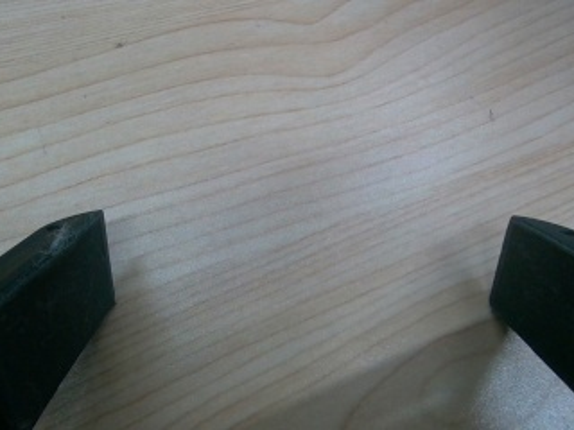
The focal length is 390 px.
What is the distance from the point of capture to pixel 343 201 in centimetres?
11.0

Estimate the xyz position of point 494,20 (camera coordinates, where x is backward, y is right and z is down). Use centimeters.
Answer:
(-14.4, 7.4, -7.0)

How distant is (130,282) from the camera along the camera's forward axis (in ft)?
0.32

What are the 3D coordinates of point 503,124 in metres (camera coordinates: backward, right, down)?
(-0.124, 0.067, -0.028)

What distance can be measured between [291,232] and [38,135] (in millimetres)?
82

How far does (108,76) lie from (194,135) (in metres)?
0.04

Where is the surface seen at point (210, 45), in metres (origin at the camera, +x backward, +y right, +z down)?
(-0.132, -0.026, -0.058)

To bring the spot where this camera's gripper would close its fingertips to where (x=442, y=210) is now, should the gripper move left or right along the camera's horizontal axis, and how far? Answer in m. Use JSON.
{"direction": "right", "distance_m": 0.040}

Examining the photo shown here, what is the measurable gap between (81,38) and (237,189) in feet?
0.27

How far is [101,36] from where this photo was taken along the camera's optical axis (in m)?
0.13

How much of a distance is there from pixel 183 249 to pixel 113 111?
52 millimetres

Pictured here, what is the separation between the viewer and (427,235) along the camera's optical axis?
10.7 centimetres

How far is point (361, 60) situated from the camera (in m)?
0.13

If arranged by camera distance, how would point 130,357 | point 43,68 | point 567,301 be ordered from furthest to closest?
point 43,68
point 130,357
point 567,301

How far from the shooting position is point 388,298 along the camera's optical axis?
0.10m

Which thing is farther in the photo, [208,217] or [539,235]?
[208,217]

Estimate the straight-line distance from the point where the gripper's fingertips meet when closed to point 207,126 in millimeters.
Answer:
45

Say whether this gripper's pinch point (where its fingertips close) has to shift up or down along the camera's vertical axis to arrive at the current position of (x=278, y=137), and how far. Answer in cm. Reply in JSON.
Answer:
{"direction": "up", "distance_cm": 3.1}

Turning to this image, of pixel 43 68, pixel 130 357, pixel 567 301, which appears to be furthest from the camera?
pixel 43 68

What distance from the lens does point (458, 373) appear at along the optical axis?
0.09 meters

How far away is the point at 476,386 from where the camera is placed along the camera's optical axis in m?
0.09

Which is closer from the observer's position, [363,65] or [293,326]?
[293,326]

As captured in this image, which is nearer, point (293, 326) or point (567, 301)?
point (567, 301)

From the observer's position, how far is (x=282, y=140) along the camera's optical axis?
11.8cm

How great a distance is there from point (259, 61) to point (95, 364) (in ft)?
0.34

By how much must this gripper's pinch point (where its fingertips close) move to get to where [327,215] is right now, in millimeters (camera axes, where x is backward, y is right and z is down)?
(6, 8, -7)

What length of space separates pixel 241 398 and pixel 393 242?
0.06 meters
